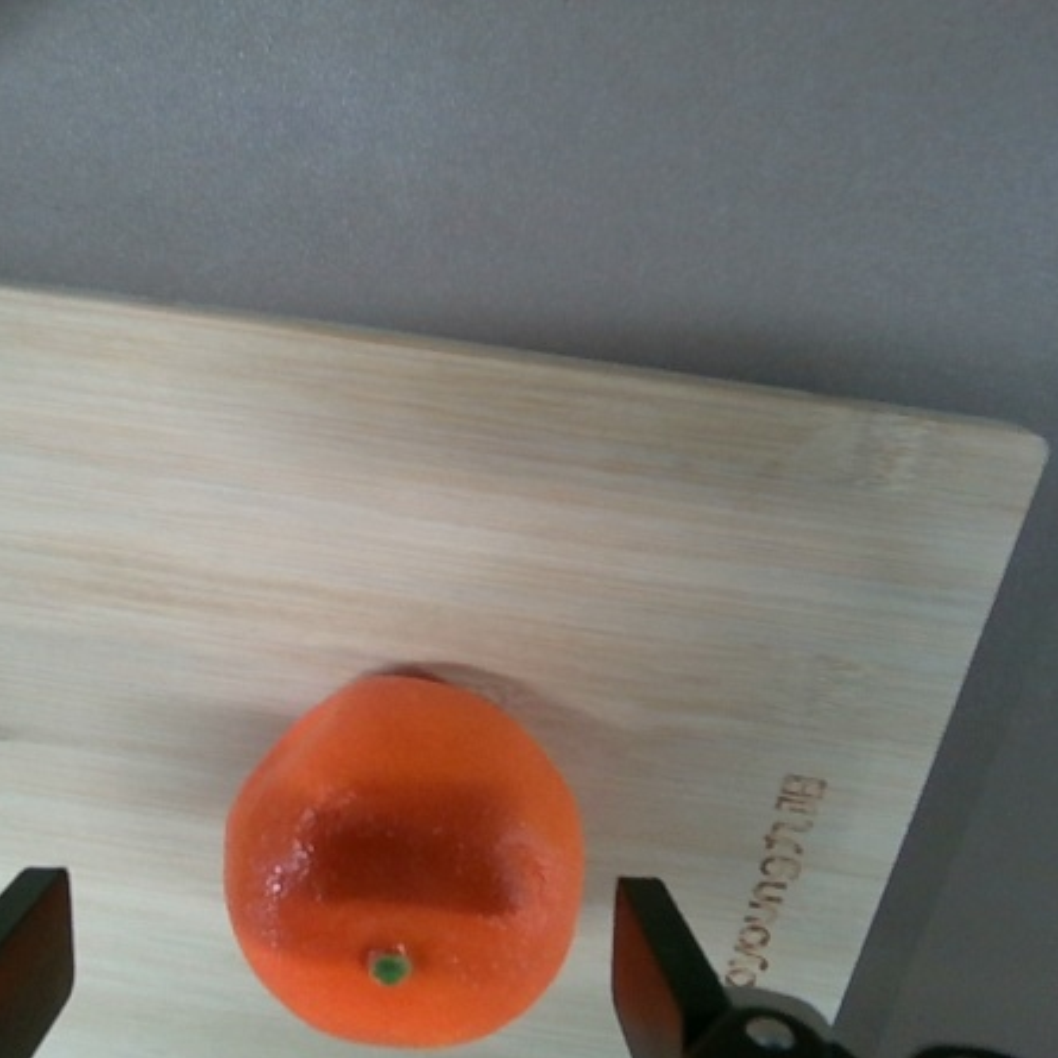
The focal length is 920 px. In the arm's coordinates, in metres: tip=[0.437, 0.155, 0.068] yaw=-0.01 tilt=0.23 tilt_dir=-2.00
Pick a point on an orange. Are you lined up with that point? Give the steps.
Orange: at (402, 840)
Going straight down, the gripper lands at: (350, 902)
Error right in the image ≈ 0.010 m
Error up in the image ≈ 0.011 m
Image right, in the arm's axes = (cos(yaw), sin(yaw)) = (cos(-0.01), sin(-0.01)) = (1.000, -0.010)
Image up, in the arm's axes = (-sin(yaw), cos(yaw)) = (0.010, 1.000)
Move = error right × image right + error up × image up = 0.010 × (1.000, -0.010) + 0.011 × (0.010, 1.000) = (0.010, 0.011) m
Target = tip + move = (0.437, 0.155) + (0.010, 0.011) = (0.447, 0.166) m
Distance to move = √(0.010² + 0.011²) = 0.015 m
Lined up (within 0.02 m)? 0.015 < 0.02, so yes
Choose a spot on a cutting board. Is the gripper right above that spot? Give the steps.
Cutting board: at (134, 526)
Going straight down, the gripper lands at: (350, 902)
Error right in the image ≈ -0.055 m
Error up in the image ≈ 0.058 m
Image right, in the arm's axes = (cos(yaw), sin(yaw)) = (cos(-0.01), sin(-0.01)) = (1.000, -0.010)
Image up, in the arm's axes = (-sin(yaw), cos(yaw)) = (0.010, 1.000)
Move = error right × image right + error up × image up = -0.055 × (1.000, -0.010) + 0.058 × (0.010, 1.000) = (-0.054, 0.059) m
Target = tip + move = (0.437, 0.155) + (-0.054, 0.059) = (0.383, 0.214) m
Distance to move = √((-0.054)² + 0.059²) = 0.080 m
Lined up (within 0.02 m)? 0.080 ≥ 0.02, so no
